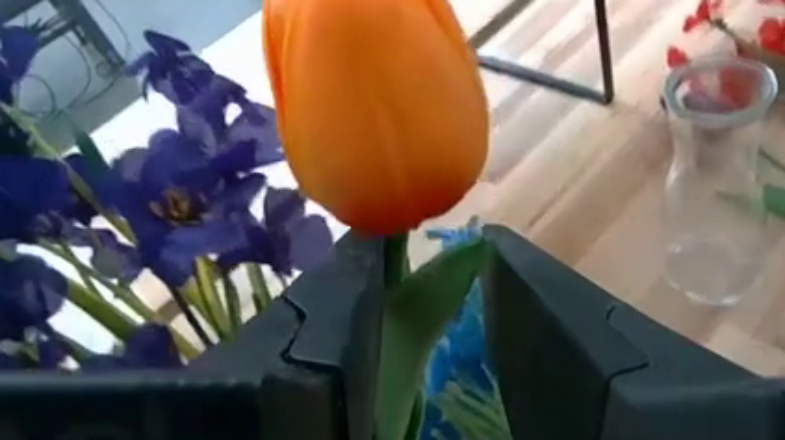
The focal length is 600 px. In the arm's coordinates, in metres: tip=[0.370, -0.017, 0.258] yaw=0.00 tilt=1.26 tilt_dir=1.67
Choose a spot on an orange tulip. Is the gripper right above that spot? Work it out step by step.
Orange tulip: at (377, 73)
Spot straight below the gripper: (440, 254)
Gap right in the picture ≈ 0.002 m
Gap up in the picture ≈ -0.005 m, ignoring height (the point only appears above the landing spot because of the viewpoint)
Picture right, in the arm's axes = (cos(yaw), sin(yaw)) = (cos(0.00), sin(0.00)) = (1.000, 0.000)
Picture up, in the arm's axes = (-sin(yaw), cos(yaw)) = (0.000, 1.000)
Move = gap right * picture right + gap up * picture up = 0.002 * (1.000, 0.000) + (-0.005) * (0.000, 1.000) = (0.002, -0.005) m
New position = tip + move = (0.370, -0.017) + (0.002, -0.005) = (0.372, -0.022) m
Length of the move = sqrt(0.002^2 + (-0.005)^2) = 0.005 m
Lined up (within 0.02 m)? 0.005 < 0.02, so yes
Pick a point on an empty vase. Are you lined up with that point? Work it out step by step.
Empty vase: at (713, 173)
Spot straight below the gripper: (440, 254)
Gap right in the picture ≈ 0.115 m
Gap up in the picture ≈ 0.151 m
Picture right, in the arm's axes = (cos(yaw), sin(yaw)) = (cos(0.00), sin(0.00)) = (1.000, 0.000)
Picture up, in the arm's axes = (-sin(yaw), cos(yaw)) = (0.000, 1.000)
Move = gap right * picture right + gap up * picture up = 0.115 * (1.000, 0.000) + 0.151 * (0.000, 1.000) = (0.115, 0.151) m
New position = tip + move = (0.370, -0.017) + (0.115, 0.151) = (0.485, 0.134) m
Length of the move = sqrt(0.115^2 + 0.151^2) = 0.190 m
Lined up (within 0.02 m)? 0.190 >= 0.02, so no
